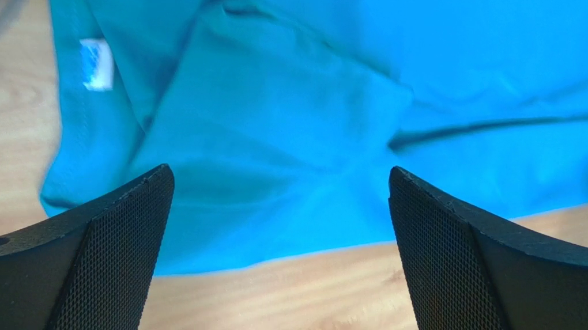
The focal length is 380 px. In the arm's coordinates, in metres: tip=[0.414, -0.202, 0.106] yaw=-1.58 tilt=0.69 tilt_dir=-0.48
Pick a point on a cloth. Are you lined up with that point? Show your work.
Cloth: at (331, 57)
Going straight down, the gripper lands at: (228, 118)
Error right in the picture: about 0.069 m
Error up in the picture: about 0.037 m
Picture right, in the arm's axes = (cos(yaw), sin(yaw)) = (cos(-1.58), sin(-1.58)) = (-0.009, -1.000)
Picture up, in the arm's axes = (-sin(yaw), cos(yaw)) = (1.000, -0.009)
Move = error right * picture right + error up * picture up = 0.069 * (-0.009, -1.000) + 0.037 * (1.000, -0.009) = (0.036, -0.069) m
Goal = tip + move = (0.414, -0.202) + (0.036, -0.069) = (0.450, -0.271) m
Length of the move = sqrt(0.036^2 + (-0.069)^2) = 0.078 m
Lined up (within 0.02 m)? 0.078 >= 0.02, so no
